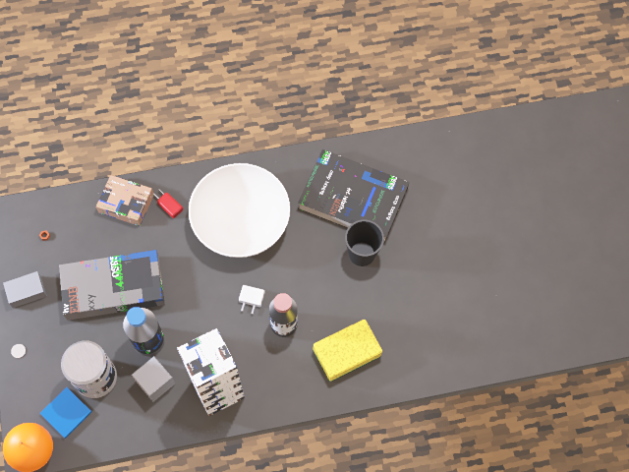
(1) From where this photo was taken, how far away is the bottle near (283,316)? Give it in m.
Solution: 1.67 m from the camera.
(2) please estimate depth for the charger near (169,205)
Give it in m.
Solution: 1.84 m, roughly.
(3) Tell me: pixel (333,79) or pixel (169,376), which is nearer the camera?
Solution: Should be pixel (169,376).
